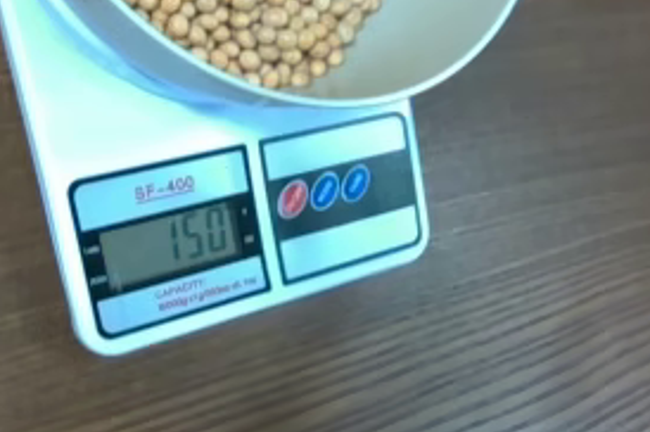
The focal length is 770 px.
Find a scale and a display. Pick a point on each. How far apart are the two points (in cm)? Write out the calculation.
Scale: at (228, 205), depth: about 27.9 cm
Display: at (164, 248), depth: about 27.0 cm
Difference in the image plane: about 2.7 cm
Depth difference = 27.9 - 27.0 = 0.9 cm
Straight-line distance = sqrt(difference in the image plane^2 + depth difference^2) = sqrt(2.7^2 + 0.9^2) = 2.8 cm
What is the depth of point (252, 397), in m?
0.30
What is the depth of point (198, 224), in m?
0.28
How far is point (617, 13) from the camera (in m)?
0.39
